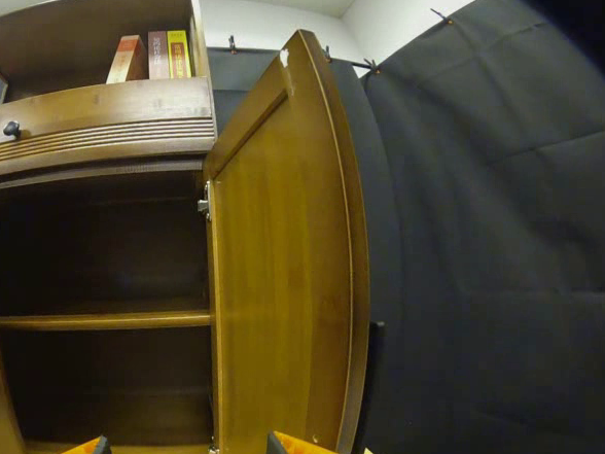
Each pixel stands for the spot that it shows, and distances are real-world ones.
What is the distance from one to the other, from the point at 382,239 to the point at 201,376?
70.4cm

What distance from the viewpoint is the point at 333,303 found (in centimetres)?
14.8

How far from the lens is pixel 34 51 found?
56.3 centimetres

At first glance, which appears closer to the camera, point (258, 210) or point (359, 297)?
point (359, 297)

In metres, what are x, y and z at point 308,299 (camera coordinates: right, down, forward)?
(0.004, 0.042, 0.172)

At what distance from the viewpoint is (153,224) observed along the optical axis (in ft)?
2.341

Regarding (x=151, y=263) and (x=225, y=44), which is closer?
(x=151, y=263)

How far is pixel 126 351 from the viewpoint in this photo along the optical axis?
0.657 metres

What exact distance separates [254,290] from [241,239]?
0.195ft

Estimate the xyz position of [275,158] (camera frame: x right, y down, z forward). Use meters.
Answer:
(-0.015, -0.050, 0.209)

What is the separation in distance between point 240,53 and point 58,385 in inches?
54.16

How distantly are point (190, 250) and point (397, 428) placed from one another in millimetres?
942

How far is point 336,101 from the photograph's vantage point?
152 mm

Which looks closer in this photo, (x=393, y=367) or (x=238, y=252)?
(x=238, y=252)

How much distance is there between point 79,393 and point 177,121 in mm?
761

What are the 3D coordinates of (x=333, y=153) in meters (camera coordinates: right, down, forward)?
(0.016, -0.037, 0.148)

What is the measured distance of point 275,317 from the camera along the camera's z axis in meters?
0.215

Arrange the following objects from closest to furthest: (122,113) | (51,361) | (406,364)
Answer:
(122,113), (51,361), (406,364)

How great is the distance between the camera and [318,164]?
0.160 metres

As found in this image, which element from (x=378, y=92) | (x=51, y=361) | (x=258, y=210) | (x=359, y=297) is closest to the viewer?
(x=359, y=297)

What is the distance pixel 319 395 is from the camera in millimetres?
149

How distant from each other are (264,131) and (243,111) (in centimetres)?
4.3

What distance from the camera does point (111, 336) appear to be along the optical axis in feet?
2.138
